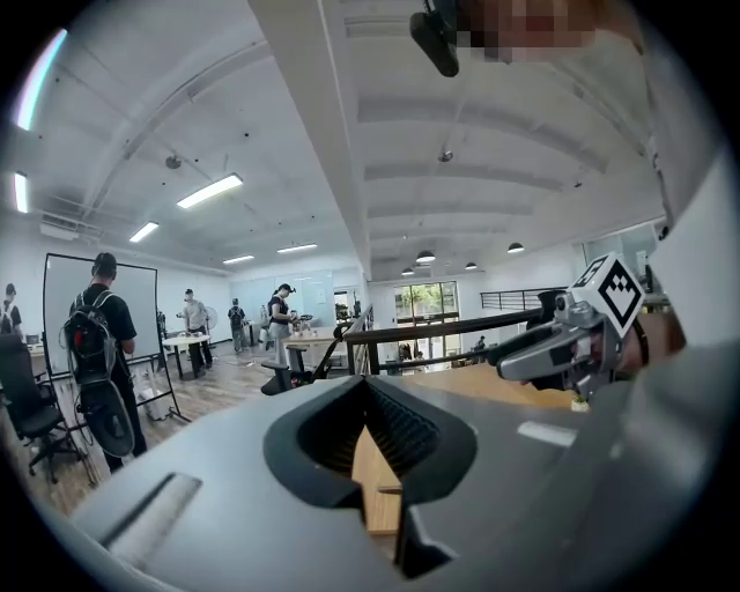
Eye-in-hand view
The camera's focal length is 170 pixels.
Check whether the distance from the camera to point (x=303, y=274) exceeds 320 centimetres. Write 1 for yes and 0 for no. 1
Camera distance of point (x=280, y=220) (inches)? 178.9
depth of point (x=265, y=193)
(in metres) 3.271
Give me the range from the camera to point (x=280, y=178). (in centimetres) 292.9
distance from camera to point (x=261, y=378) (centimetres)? 267.1
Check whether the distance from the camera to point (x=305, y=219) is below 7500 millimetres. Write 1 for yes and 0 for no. 1
